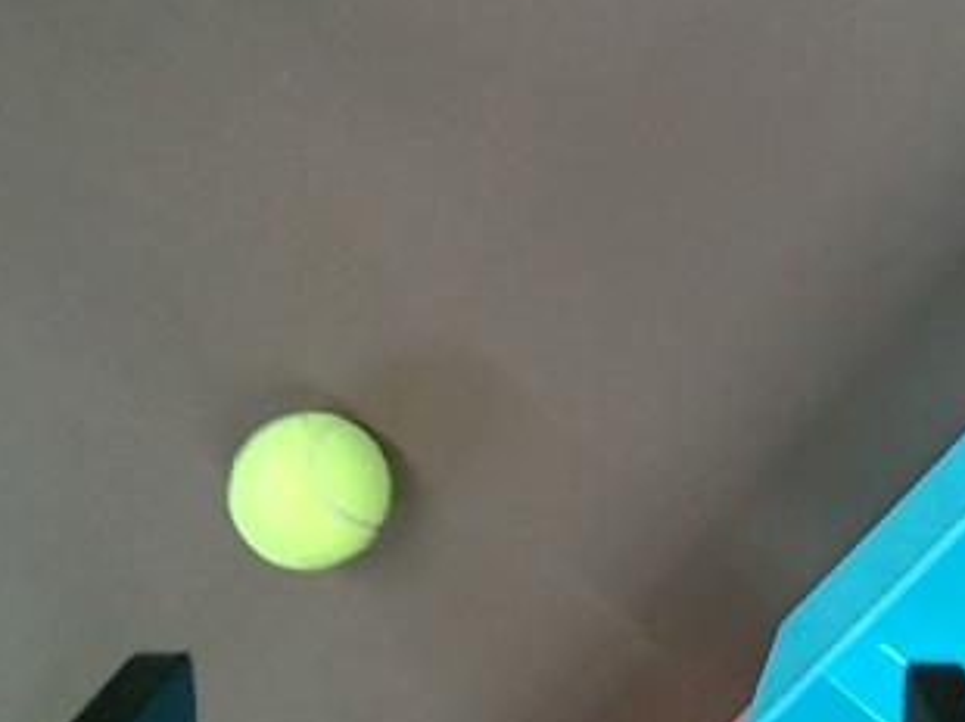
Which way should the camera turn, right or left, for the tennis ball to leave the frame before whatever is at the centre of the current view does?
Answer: right
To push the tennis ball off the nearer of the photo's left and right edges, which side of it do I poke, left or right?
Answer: right
